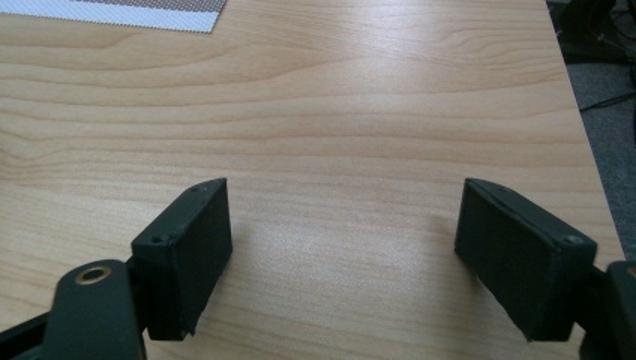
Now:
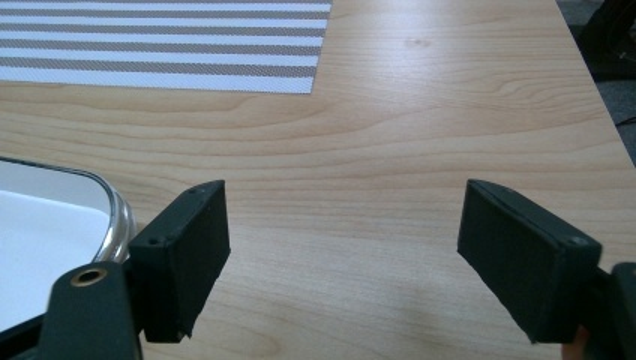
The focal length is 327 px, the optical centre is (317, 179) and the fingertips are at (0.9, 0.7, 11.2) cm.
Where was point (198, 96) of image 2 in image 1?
[67, 28]
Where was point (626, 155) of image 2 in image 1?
[581, 128]
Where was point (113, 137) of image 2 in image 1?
out of view
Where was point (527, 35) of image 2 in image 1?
out of view
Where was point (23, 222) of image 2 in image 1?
out of view
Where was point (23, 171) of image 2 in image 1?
out of view
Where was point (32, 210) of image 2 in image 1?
out of view
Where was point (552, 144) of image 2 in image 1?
[497, 109]
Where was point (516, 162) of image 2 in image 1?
[450, 129]
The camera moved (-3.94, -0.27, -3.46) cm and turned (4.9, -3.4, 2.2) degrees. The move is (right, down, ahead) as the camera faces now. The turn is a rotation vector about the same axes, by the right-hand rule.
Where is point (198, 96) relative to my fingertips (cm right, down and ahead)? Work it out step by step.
Same point in image 1: (67, 28)
Lens distortion: small
Corrected for the turn = (67, 28) rotated by (-4.9, 3.4, -2.2) degrees = (99, 75)
Disparity in x = 99 − 198 = -99 px
Pixels from centre = 99 − 317 = -218 px
Depth = (focal length × move right − pixels from centre × move ahead) ÷ disparity = (327 × (-3.94) − (-218) × (-3.46)) ÷ (-99) = (-1288.38 − 754.28) ÷ (-99) = -2042.66 ÷ (-99) = 20.6 cm
Right of the camera = (x − centre x) × depth ÷ focal length = (198 − 317) × 20.6 ÷ 327 = -7.5 cm
Down from the camera = (y − centre y) × depth ÷ focal length = (96 − 179) × 20.6 ÷ 327 = -5.2 cm
Offset = (right, down, depth) − fingertips = (-7.5, -5.2, 20.6) − (0.9, 0.7, 11.2) = (-8.4, -5.9, 9.4) cm
Between the fingers? no
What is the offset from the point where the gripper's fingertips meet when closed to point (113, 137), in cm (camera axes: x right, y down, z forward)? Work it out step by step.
Same point in image 1: out of view, so can't triangulate
Depth ≈ 19.0 cm
Right of the camera ≈ -12.0 cm
Down from the camera ≈ -2.5 cm
Offset = (right, down, depth) − fingertips = (-12.0, -2.5, 19.0) − (0.9, 0.7, 11.2) = (-12.9, -3.2, 7.8) cm
Between the fingers? no
